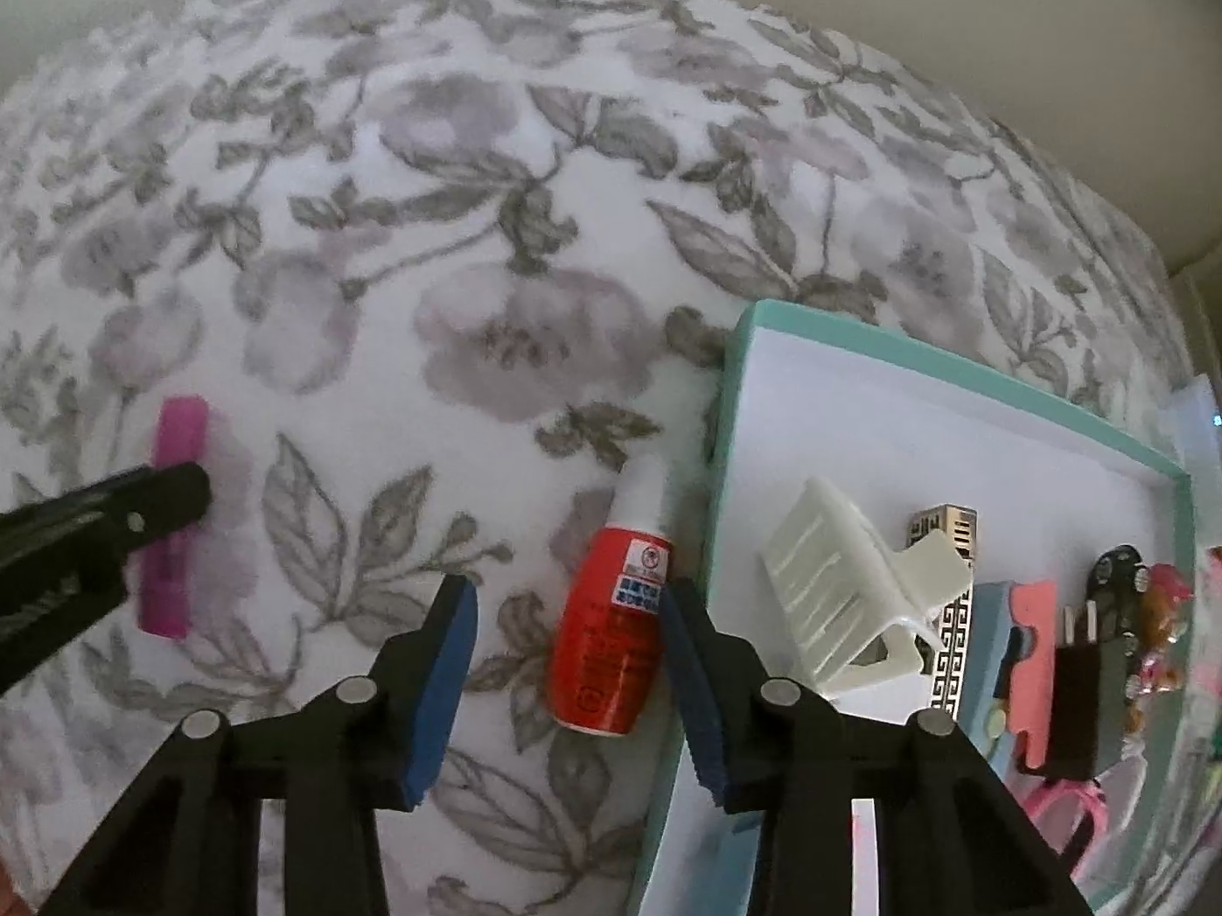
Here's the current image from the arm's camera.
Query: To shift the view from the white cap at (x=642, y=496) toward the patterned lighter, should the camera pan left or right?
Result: right
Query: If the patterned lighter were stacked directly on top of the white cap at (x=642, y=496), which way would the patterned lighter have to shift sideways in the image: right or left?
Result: left
